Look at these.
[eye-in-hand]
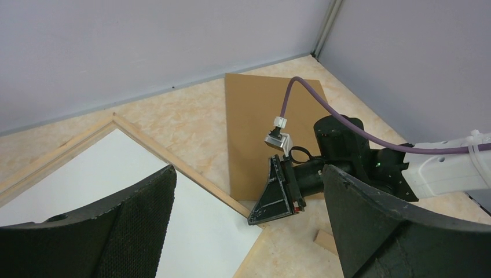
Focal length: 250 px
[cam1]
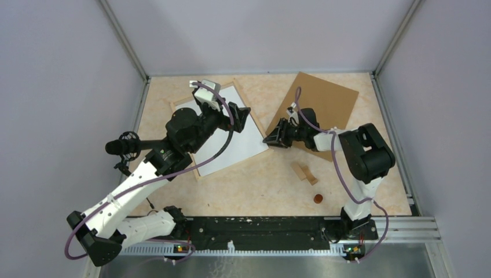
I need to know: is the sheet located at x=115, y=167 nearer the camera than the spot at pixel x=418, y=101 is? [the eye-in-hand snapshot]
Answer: Yes.
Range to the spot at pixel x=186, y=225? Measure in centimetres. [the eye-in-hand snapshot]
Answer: 46.5
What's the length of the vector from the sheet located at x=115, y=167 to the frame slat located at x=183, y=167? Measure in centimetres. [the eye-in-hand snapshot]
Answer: 13.6
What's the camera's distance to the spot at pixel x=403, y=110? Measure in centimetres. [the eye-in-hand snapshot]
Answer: 74.9
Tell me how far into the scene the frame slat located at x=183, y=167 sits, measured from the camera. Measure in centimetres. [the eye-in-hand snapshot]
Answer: 54.1
